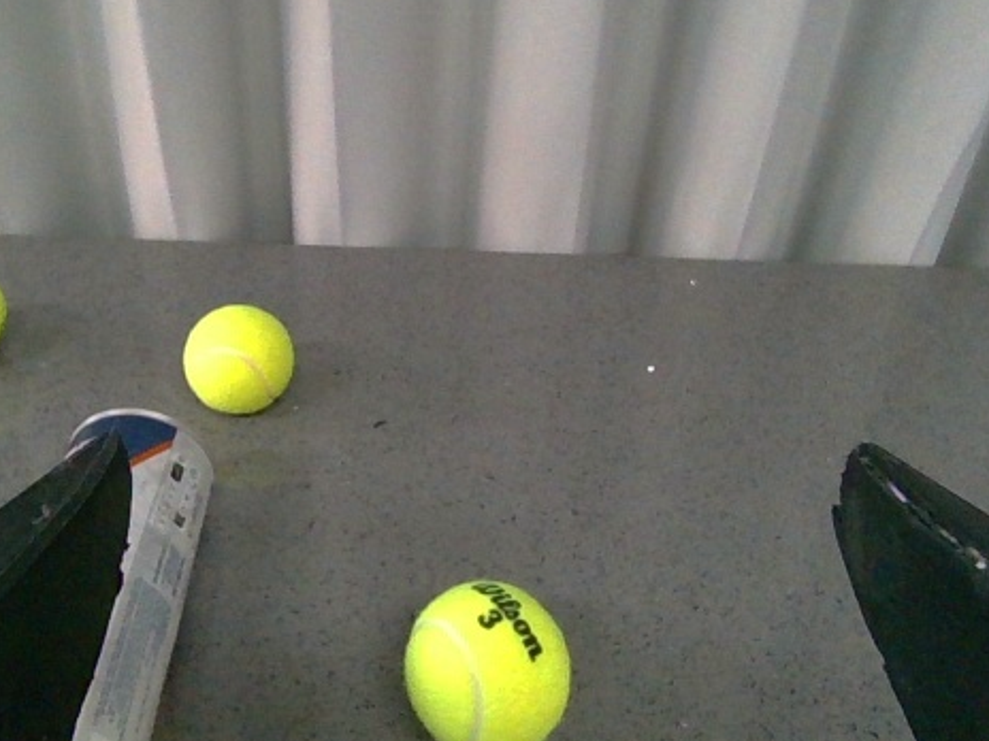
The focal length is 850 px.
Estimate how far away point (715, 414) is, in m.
0.548
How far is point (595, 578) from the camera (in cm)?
43.1
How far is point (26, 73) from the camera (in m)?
0.678
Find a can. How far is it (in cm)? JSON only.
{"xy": [141, 569], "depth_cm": 35.1}
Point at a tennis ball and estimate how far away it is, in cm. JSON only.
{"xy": [487, 669], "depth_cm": 32.0}
